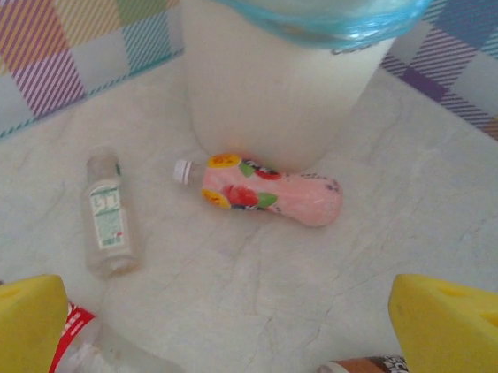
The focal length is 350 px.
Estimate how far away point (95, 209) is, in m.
0.383
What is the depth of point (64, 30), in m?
0.487
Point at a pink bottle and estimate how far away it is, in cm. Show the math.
Position in the image: (236, 183)
Opposite edges: (175, 167), (340, 208)
Size in the image = √((340 − 175)² + (208 − 167)²) = 170 px
Real size ≈ 20.6 cm
Depth = focal length × real size / size in the image = 350 × 20.6 / 170 = 42.4 cm
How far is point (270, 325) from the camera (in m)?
0.378
